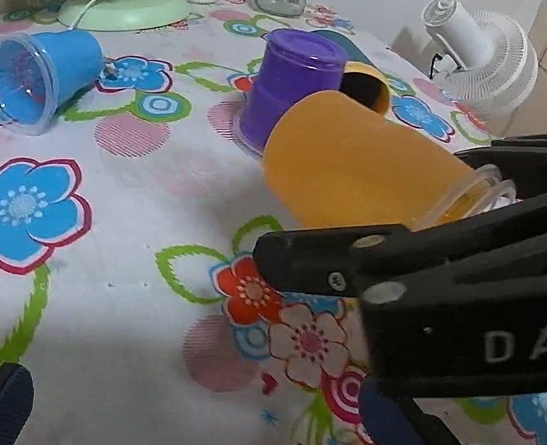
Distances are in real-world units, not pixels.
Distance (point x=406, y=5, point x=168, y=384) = 94.1 cm
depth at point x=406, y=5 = 79.1 cm
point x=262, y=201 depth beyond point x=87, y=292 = 6.9 cm
